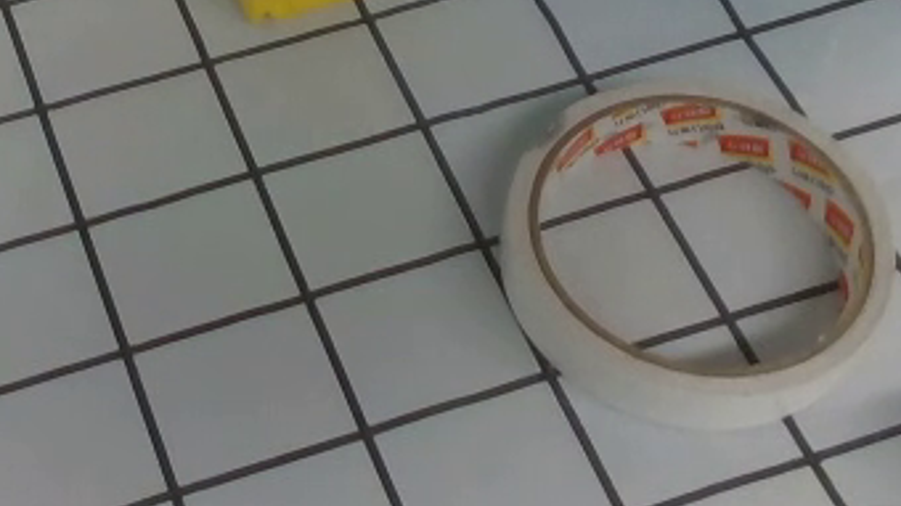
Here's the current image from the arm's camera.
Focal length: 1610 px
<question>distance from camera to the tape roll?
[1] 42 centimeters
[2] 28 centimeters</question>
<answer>1</answer>
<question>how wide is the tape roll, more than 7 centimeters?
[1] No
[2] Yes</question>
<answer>2</answer>
